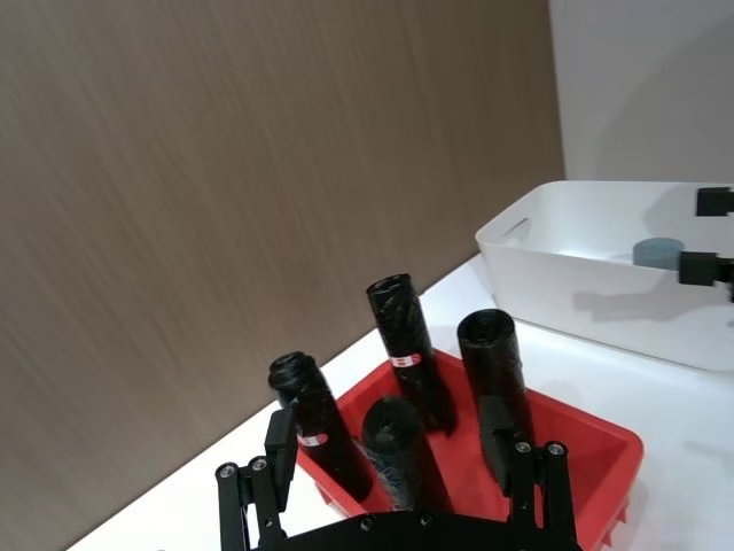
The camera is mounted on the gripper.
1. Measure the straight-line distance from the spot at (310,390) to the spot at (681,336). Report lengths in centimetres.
35.8 cm.
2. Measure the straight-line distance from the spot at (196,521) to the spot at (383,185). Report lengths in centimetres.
45.0 cm.
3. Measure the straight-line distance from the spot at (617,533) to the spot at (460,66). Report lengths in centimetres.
58.3 cm.
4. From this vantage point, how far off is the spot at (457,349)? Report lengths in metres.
0.579 m.
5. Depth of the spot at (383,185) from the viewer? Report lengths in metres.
0.618 m.
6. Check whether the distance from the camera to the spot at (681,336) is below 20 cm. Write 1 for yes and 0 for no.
0
